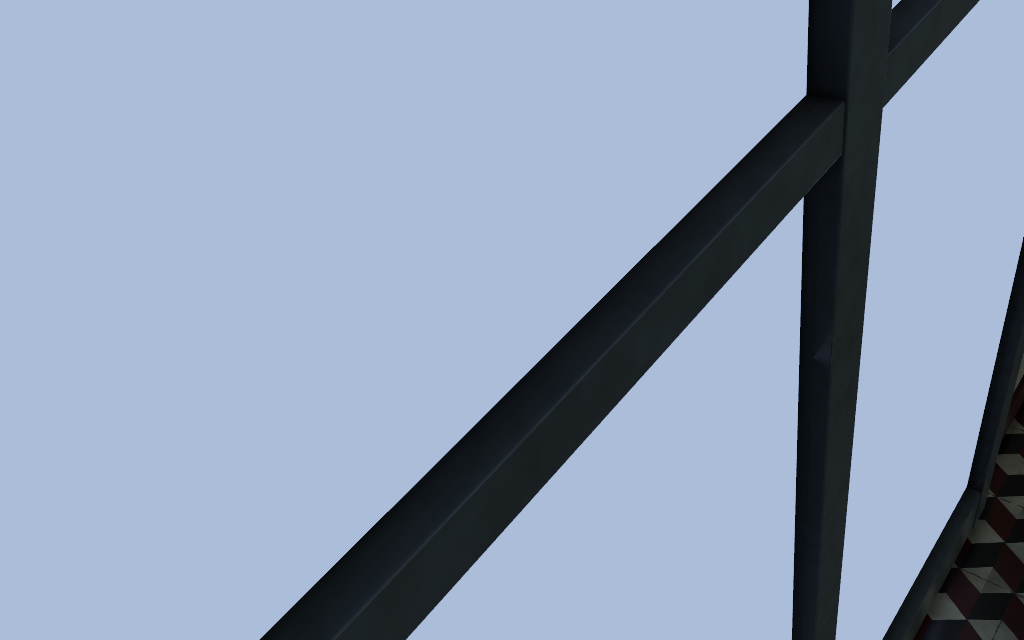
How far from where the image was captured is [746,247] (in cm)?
51.8

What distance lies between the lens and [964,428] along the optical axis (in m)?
1.481

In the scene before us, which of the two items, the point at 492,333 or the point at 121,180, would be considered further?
the point at 492,333

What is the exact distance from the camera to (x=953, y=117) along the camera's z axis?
850 mm

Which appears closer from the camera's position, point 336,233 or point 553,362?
point 336,233

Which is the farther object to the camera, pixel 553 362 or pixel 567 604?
pixel 567 604

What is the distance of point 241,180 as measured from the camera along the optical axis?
277mm

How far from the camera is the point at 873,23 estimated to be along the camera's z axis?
1.808 feet

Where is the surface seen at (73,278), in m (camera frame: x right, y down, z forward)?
(-0.122, -0.012, 0.246)

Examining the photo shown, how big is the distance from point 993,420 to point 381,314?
1.551m

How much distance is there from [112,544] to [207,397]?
54 mm

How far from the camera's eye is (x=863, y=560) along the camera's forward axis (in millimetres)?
1194

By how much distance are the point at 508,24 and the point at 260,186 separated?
124 mm

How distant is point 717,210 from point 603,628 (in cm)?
29.5

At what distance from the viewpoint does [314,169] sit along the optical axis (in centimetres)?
29.7

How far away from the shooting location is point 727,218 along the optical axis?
494mm

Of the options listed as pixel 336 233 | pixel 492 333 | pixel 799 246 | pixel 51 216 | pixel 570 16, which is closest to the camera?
pixel 51 216

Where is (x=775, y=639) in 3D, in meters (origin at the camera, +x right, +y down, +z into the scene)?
(0.288, 0.349, 0.969)

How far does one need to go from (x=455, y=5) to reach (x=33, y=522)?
0.721 feet

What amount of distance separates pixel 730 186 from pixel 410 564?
289 mm

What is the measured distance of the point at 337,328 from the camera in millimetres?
328

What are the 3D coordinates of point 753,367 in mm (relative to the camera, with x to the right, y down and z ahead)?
(180, 35, 660)

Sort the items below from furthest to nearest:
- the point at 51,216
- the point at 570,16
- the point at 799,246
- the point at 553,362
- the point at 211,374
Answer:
the point at 799,246 → the point at 553,362 → the point at 570,16 → the point at 211,374 → the point at 51,216
